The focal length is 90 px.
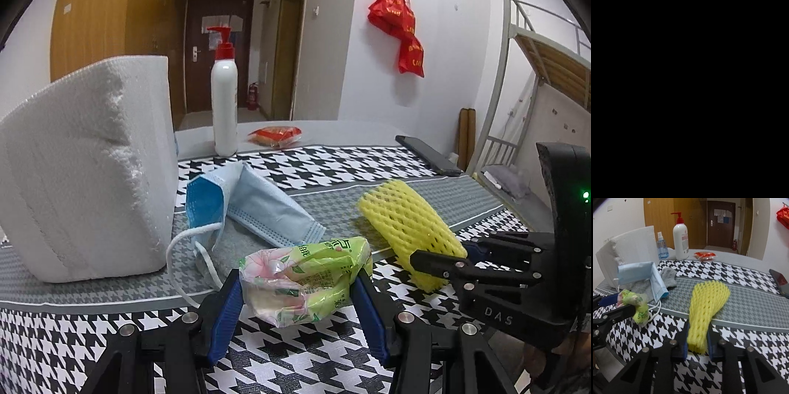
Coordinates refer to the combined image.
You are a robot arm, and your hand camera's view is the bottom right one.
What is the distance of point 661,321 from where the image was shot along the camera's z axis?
0.500 feet

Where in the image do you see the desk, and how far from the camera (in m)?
[757, 318], 0.136 m

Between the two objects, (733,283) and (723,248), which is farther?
(723,248)

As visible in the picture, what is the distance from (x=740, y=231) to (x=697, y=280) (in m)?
3.280

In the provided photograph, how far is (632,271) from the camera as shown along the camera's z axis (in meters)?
0.159

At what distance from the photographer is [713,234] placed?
2.937 metres

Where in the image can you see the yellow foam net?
[706, 306]

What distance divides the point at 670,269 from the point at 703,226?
124.77 inches

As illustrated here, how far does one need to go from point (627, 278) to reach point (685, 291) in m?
0.132

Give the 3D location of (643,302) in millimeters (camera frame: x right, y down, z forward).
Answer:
(-67, 8, 117)

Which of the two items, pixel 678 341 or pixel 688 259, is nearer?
pixel 678 341

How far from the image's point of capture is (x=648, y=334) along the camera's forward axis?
134 millimetres

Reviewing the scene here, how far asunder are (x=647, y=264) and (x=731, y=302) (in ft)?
0.652

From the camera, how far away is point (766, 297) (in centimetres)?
17.3

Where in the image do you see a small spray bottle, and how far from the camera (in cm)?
(662, 248), 36.0 cm

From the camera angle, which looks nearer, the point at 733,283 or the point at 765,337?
the point at 765,337

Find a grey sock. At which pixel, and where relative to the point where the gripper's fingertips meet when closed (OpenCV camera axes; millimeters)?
(668,278), offset (-68, -90, 109)

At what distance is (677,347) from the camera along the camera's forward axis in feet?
0.239

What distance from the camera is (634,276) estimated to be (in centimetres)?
16.9

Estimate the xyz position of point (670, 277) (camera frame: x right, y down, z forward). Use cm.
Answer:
(-5.3, -5.0, 23.6)

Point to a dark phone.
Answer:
(783, 285)

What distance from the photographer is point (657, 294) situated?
0.179 metres
